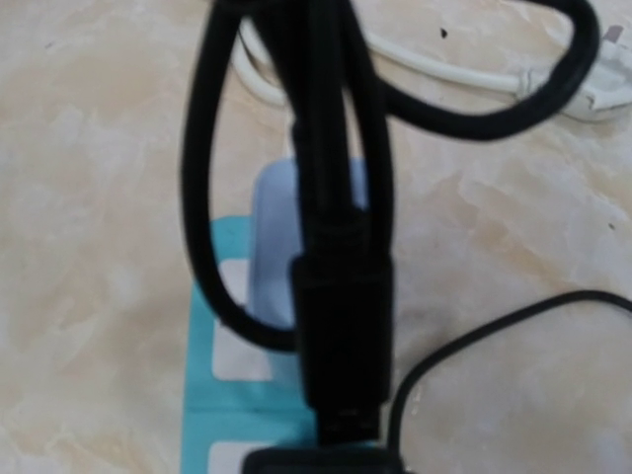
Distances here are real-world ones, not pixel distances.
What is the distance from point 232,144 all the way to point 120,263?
0.061 metres

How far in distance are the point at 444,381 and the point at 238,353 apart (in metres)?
0.069

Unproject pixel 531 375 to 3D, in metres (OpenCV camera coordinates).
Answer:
(0.073, 0.046, 0.155)

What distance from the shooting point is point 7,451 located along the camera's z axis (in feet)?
0.467

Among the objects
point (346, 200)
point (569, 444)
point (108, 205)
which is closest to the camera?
point (346, 200)

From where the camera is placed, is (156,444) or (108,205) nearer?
(156,444)

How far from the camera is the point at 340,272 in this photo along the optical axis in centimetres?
7.8

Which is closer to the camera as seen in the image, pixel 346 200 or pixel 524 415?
pixel 346 200

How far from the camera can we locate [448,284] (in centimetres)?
16.8

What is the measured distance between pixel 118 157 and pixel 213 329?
0.094m

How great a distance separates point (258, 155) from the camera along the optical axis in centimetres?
18.9

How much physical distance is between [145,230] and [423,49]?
141 mm

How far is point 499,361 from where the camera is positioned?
0.157 m

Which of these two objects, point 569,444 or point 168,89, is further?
point 168,89

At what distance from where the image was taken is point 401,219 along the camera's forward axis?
0.178 meters

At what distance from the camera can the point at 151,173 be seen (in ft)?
0.608

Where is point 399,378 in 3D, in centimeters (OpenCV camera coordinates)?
(2.8, 4.5, 15.5)

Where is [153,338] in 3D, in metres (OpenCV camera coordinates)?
(-0.052, 0.033, 0.159)

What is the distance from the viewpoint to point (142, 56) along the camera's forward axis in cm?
21.1

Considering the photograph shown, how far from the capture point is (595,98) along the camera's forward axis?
0.617 feet

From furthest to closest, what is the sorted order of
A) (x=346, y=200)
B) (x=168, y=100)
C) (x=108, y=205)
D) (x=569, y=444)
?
(x=168, y=100), (x=108, y=205), (x=569, y=444), (x=346, y=200)

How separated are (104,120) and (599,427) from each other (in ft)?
0.714

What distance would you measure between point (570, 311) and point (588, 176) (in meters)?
0.059
